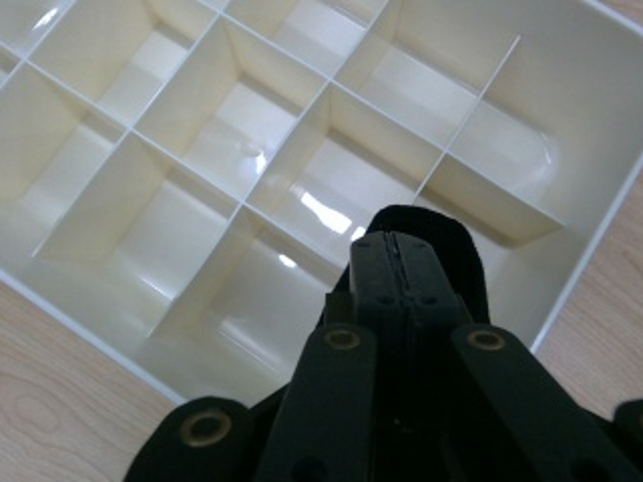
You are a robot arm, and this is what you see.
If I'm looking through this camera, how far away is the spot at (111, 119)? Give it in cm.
~19.7 cm
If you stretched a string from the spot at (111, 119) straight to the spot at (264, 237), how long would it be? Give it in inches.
~3.4 in
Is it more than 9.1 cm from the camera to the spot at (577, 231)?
Yes
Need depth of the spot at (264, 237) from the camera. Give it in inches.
~8.8 in
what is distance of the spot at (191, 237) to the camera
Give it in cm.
~22.5 cm
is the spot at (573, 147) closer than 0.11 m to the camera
No
